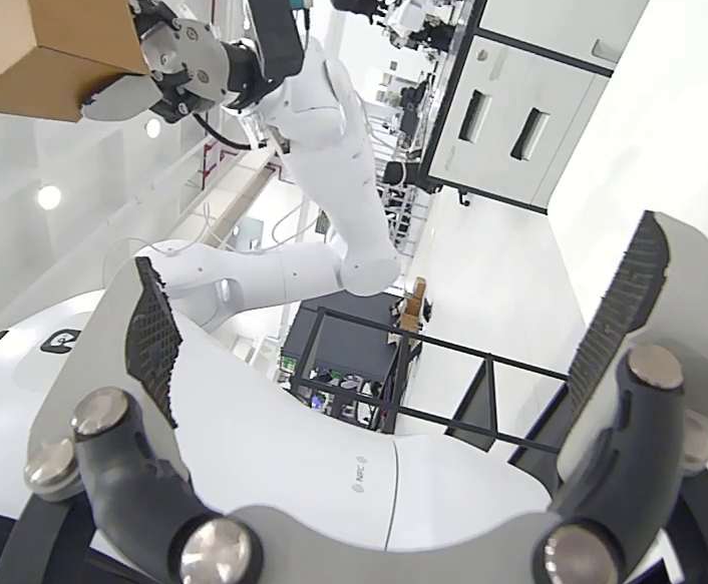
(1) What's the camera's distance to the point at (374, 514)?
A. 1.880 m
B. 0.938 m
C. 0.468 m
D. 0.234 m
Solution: C. 0.468 m
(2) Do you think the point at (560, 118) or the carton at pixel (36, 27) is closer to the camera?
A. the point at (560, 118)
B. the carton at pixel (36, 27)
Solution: B. the carton at pixel (36, 27)
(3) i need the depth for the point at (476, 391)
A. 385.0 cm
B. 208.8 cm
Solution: B. 208.8 cm
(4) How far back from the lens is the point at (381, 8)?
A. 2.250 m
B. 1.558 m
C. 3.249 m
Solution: A. 2.250 m
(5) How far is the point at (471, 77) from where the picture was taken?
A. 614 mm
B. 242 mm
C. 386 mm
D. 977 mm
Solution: D. 977 mm
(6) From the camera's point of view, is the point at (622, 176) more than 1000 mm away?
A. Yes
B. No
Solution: B. No
